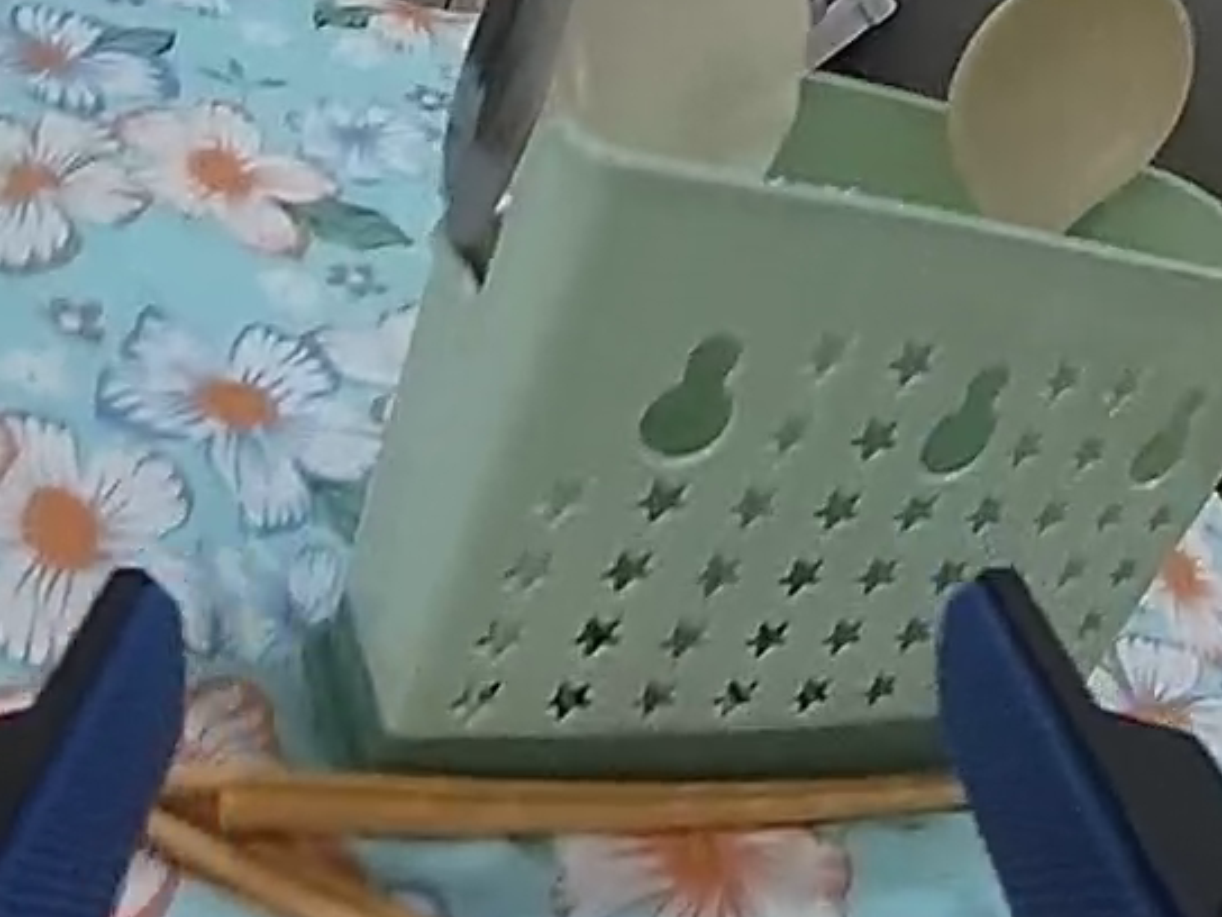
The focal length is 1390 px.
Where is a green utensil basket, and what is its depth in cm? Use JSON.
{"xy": [686, 488], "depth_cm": 23.1}
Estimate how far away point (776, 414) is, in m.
0.23
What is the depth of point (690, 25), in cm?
24.4
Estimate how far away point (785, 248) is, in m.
0.21
